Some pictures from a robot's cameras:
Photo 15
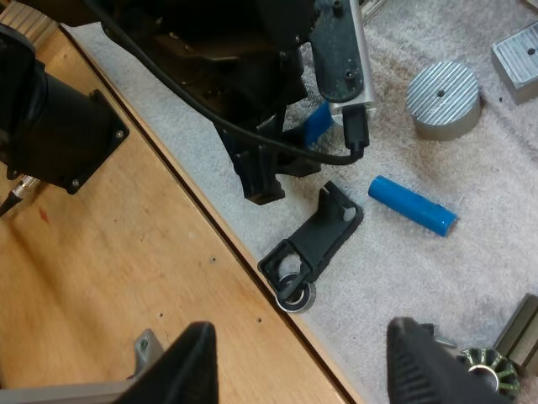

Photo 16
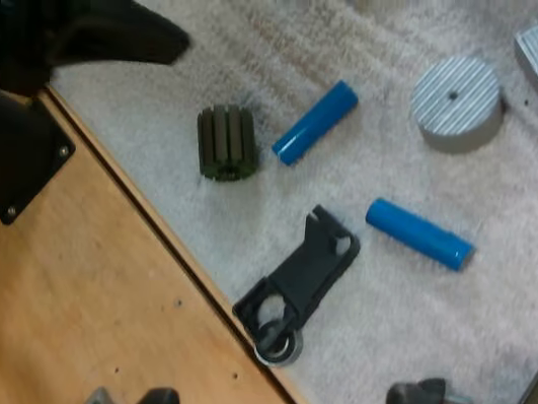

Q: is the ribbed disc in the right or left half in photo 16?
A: Right.
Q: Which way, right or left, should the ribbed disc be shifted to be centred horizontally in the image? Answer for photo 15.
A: Left.
